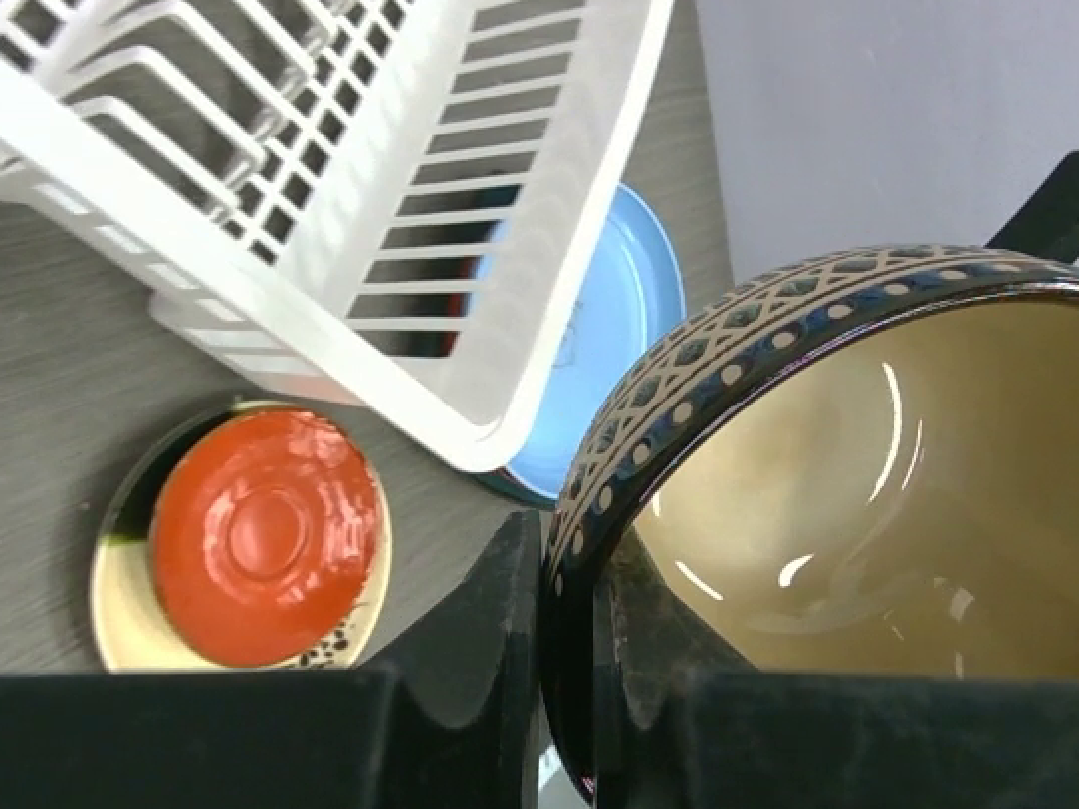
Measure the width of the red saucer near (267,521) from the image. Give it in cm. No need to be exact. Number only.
11
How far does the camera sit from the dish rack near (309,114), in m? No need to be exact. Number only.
0.41
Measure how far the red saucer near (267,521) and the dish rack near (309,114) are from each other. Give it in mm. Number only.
193
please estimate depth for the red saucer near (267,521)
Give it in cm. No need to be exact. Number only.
39
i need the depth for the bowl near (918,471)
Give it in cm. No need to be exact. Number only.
17
